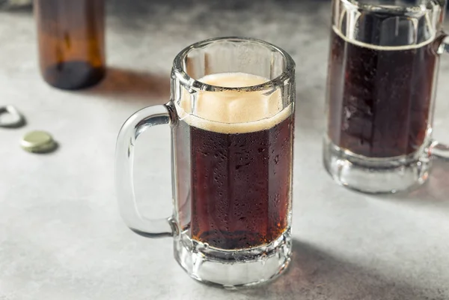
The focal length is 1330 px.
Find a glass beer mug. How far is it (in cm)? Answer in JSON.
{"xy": [224, 161], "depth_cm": 89.0}
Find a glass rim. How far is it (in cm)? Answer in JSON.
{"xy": [212, 88], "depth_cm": 87.5}
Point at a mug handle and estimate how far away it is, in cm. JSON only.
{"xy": [127, 170], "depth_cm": 92.2}
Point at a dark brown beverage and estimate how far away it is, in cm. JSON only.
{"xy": [236, 175], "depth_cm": 89.5}
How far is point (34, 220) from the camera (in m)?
1.013
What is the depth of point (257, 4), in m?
1.397
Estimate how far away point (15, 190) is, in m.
1.051
